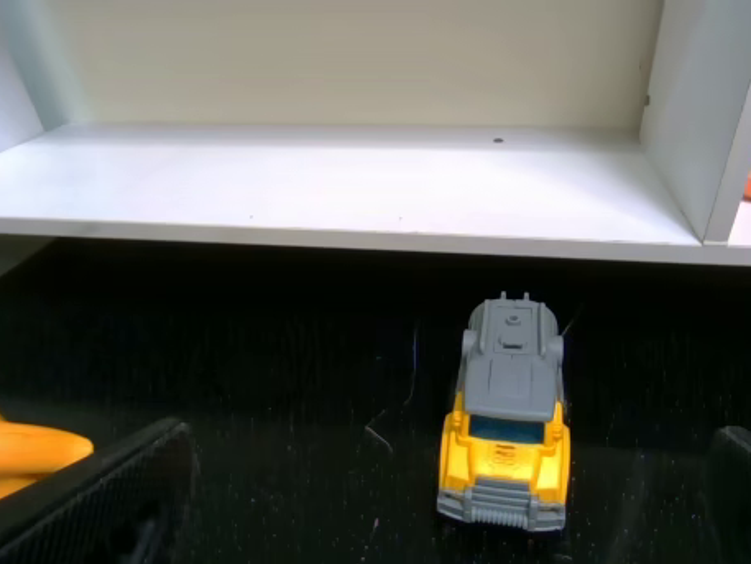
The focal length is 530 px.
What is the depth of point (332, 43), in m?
0.43
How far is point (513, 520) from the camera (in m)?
0.23
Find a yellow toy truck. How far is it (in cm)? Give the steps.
Pixel: (506, 438)
Opposite edges: (500, 523), (516, 301)
Apparent size = √((516 - 500)² + (523 - 301)²) = 223 px
Real size ≈ 10.7 cm
Depth = focal length × real size / apparent size = 530 × 10.7 / 223 = 25.4 cm
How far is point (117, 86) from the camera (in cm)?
47.0
